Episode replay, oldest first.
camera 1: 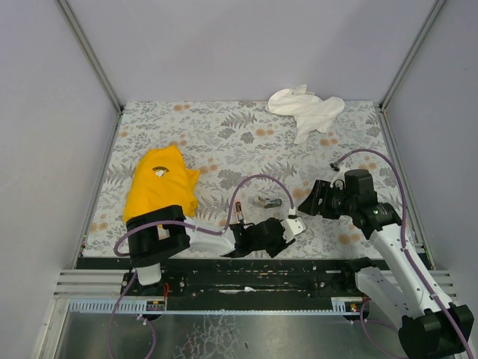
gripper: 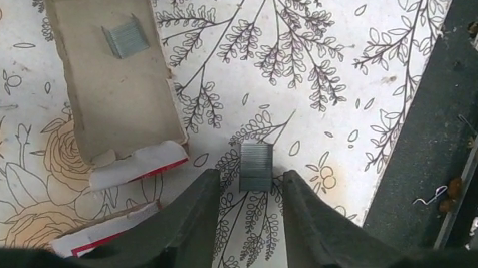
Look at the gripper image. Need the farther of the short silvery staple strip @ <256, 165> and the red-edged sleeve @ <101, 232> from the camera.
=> My answer is the short silvery staple strip.
